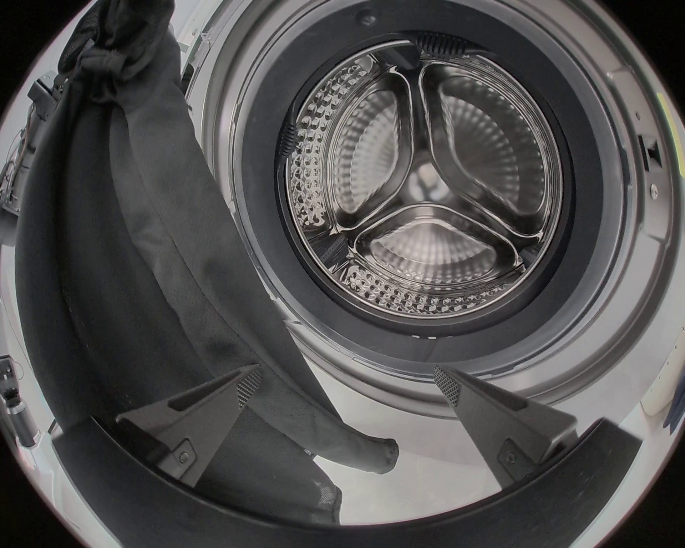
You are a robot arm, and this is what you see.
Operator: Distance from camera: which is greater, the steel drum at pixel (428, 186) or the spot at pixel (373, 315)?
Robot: steel drum at pixel (428, 186)
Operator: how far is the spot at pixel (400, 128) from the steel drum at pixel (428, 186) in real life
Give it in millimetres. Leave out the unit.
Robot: 127
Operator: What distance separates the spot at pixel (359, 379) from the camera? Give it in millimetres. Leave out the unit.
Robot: 227
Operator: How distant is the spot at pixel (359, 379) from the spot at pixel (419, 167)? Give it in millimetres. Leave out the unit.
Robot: 375
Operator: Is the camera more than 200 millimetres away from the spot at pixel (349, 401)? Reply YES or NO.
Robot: YES
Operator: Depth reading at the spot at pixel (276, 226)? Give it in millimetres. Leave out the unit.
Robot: 228
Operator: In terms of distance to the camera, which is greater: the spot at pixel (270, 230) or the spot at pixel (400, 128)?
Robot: spot at pixel (400, 128)
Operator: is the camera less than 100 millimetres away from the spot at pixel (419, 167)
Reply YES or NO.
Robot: NO
